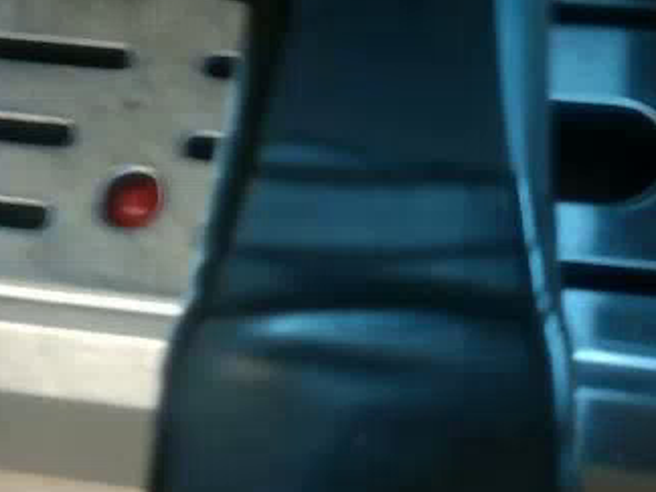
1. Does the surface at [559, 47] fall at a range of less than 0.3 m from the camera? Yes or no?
Yes.
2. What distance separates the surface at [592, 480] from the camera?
18.5 cm.
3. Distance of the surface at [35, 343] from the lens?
19.3 cm.
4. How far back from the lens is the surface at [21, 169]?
20.7 cm.
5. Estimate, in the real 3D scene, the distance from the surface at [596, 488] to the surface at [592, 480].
0.2 cm.
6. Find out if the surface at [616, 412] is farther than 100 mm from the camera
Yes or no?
Yes.
